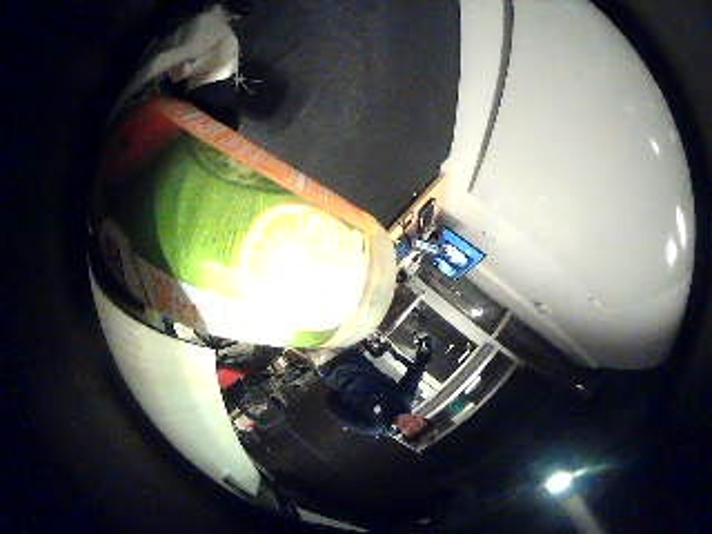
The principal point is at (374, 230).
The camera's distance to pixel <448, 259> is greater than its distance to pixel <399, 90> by 131.1 cm.
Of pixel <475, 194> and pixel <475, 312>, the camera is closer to pixel <475, 194>.
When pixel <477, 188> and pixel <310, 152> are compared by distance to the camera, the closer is pixel <310, 152>.
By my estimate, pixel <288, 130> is 22.8 cm from the camera.
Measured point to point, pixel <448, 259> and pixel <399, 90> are 161.4 cm apart.
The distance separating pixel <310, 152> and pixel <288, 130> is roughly 6.1 cm.
